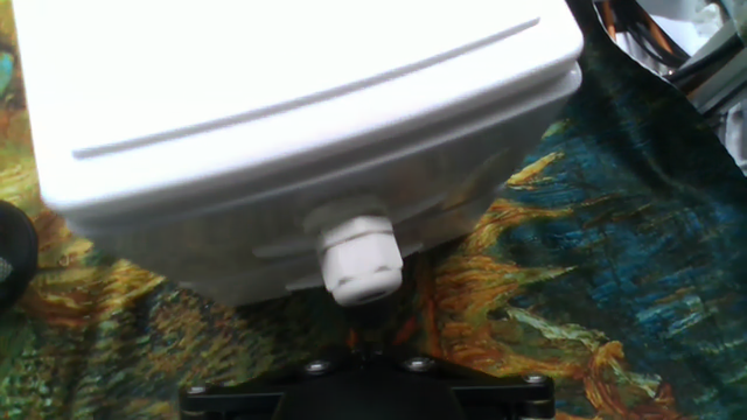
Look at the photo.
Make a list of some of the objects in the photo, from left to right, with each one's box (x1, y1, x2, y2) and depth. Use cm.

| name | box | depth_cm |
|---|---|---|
| black round object | [0, 201, 39, 314] | 33.5 |
| black cable | [665, 34, 745, 83] | 30.2 |

